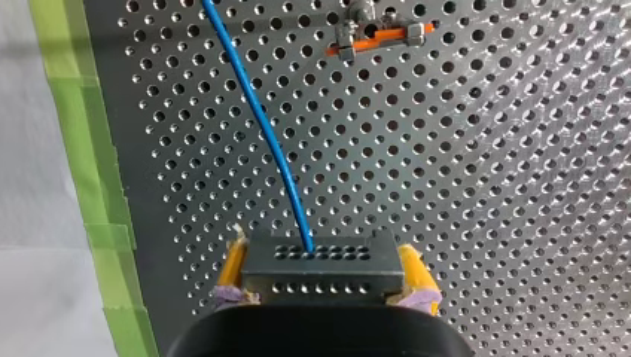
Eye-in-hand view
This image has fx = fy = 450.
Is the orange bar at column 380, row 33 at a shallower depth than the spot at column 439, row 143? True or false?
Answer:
true
